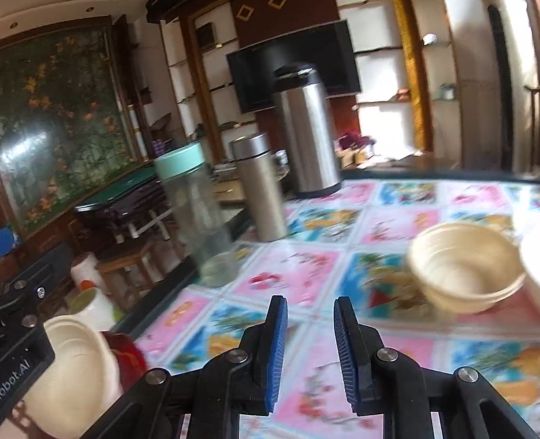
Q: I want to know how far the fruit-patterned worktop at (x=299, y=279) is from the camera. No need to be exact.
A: About 15 inches.
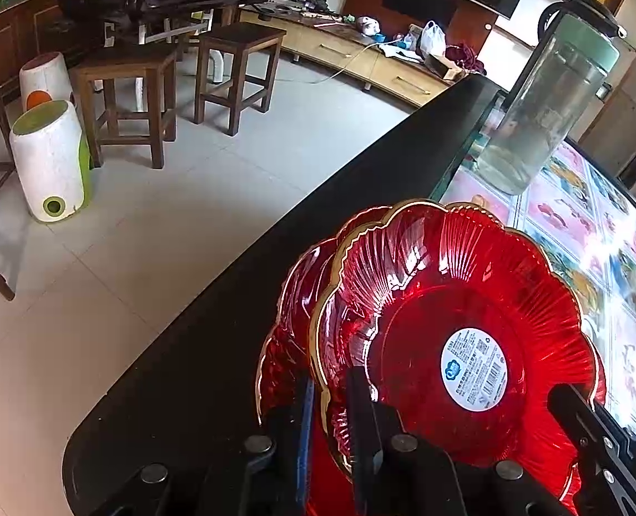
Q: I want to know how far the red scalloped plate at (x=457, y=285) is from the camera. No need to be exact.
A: About 7 inches.
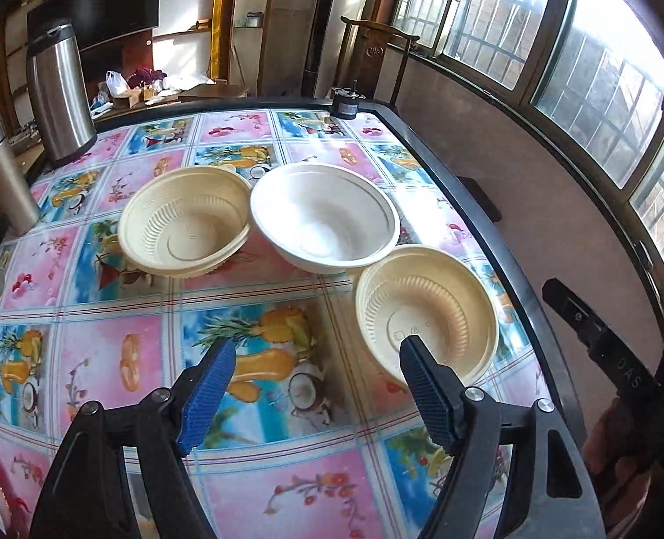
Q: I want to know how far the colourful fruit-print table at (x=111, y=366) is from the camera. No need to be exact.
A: About 7 inches.
